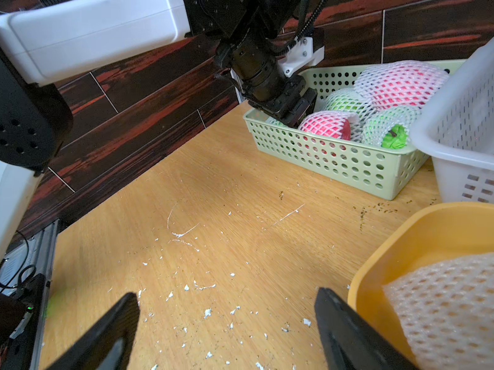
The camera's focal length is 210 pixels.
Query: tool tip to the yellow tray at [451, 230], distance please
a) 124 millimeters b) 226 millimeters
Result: b)
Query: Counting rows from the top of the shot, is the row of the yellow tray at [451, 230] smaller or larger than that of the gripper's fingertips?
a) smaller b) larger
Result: a)
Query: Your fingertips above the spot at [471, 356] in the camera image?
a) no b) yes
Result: b)
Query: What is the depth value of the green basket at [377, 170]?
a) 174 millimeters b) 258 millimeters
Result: b)
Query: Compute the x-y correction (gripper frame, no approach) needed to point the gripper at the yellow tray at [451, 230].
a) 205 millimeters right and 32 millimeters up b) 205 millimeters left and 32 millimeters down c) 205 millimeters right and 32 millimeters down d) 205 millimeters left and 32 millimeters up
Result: c)
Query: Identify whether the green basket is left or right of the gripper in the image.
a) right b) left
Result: a)
